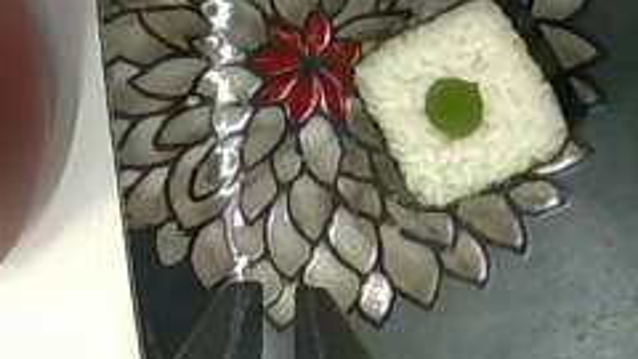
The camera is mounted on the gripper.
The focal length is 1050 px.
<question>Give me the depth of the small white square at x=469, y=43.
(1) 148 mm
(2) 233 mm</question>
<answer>(2) 233 mm</answer>
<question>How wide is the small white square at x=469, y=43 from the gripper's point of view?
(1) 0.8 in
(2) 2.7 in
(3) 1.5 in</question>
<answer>(3) 1.5 in</answer>
